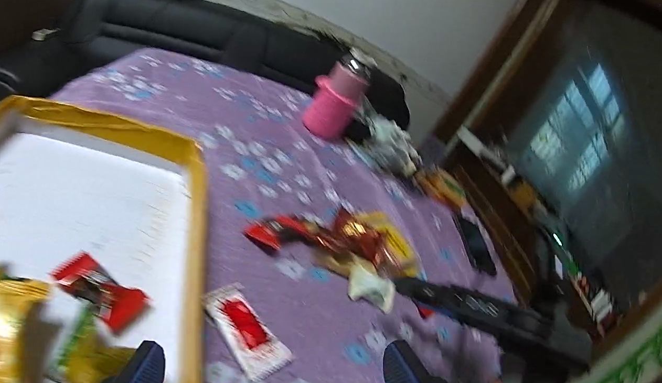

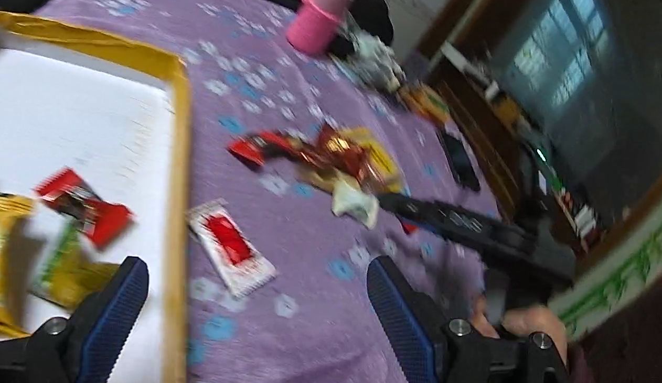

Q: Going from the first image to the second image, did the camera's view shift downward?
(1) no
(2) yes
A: (2)
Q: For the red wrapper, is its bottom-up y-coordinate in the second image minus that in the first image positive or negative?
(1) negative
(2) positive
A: (2)
